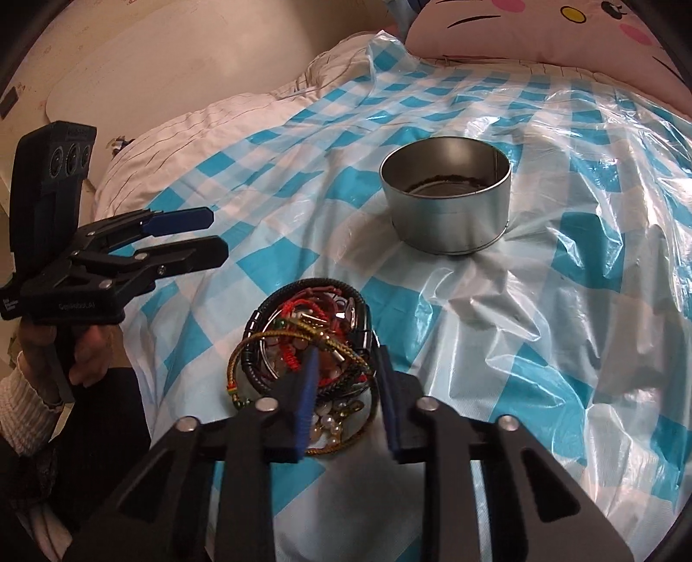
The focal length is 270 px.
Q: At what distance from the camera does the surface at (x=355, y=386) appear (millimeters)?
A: 121
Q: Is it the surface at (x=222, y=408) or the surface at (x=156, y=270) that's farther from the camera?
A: surface at (x=222, y=408)
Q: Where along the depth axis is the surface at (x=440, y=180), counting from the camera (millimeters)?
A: 220
